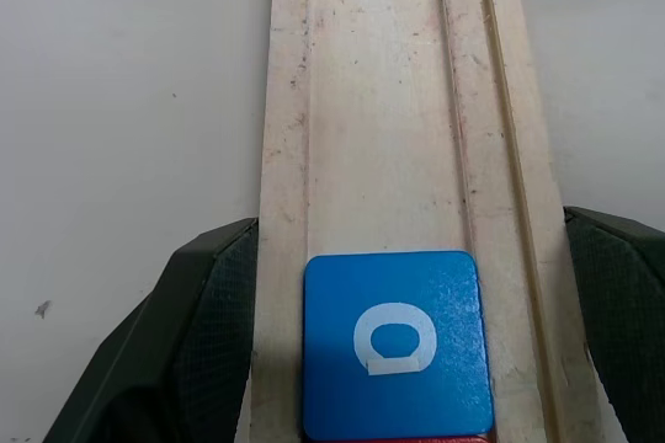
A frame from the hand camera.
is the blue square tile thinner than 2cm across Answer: No
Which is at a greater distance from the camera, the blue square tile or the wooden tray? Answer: Probably the wooden tray.
